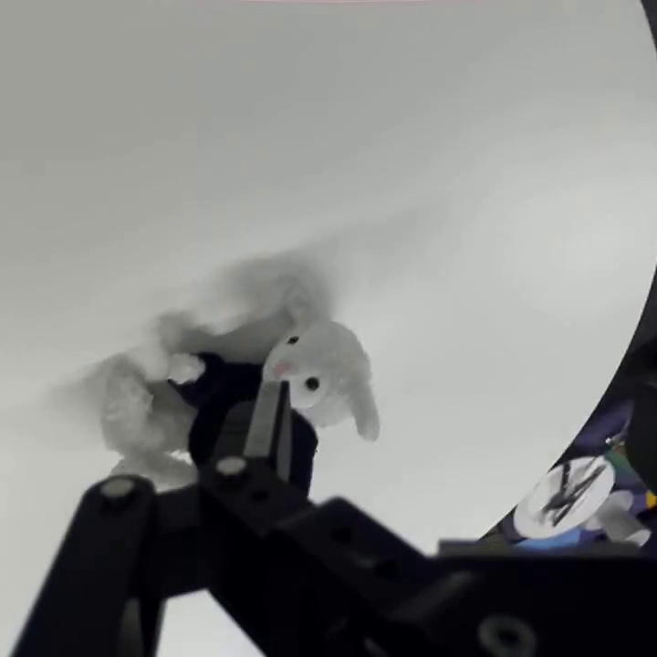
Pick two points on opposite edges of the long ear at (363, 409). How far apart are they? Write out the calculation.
Actual size ≈ 5.8 cm
Edge pixels: (355, 382), (373, 440)
Size in the image = √((373 - 355)² + (440 - 382)²) = 61 px
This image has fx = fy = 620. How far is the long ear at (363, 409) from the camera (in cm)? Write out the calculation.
Depth = focal length · actual size / size in the image = 620 · 5.8 / 61 = 59.0 cm
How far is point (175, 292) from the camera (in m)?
0.603
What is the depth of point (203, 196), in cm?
55.5
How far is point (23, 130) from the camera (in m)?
0.481
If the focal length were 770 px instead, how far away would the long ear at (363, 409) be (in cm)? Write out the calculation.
Depth = focal length · actual size / size in the image = 770 · 5.8 / 61 = 73.2 cm
